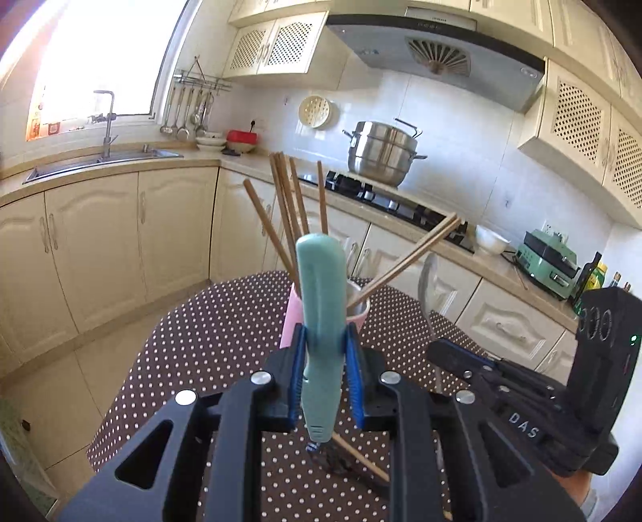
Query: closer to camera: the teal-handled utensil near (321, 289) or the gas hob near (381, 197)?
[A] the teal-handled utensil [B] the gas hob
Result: [A]
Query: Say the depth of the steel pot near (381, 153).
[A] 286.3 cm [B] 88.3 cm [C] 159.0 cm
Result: [B]
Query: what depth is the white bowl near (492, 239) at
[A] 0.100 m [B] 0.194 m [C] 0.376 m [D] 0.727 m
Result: [D]
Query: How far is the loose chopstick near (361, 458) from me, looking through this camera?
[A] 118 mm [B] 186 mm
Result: [B]
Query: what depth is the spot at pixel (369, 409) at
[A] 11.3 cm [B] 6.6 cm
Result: [B]
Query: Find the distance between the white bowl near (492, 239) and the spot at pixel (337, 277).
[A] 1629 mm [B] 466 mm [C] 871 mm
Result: [C]
